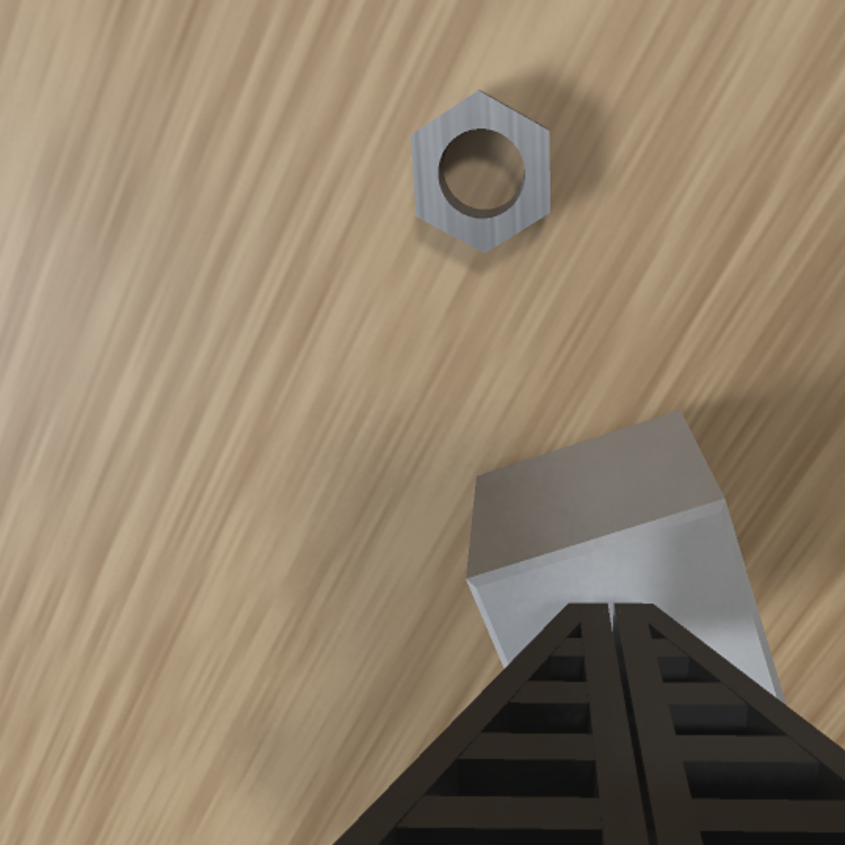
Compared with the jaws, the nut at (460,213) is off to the left.
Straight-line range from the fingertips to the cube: 16 millimeters.
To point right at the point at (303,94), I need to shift 43 millimeters left and 65 millimeters up.
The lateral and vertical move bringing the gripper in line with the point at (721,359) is 22 millimeters right and 24 millimeters up.
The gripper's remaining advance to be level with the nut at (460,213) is 38 millimeters.
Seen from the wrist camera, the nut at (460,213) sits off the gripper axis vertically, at 49 millimeters up.
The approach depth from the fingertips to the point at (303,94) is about 47 millimeters.
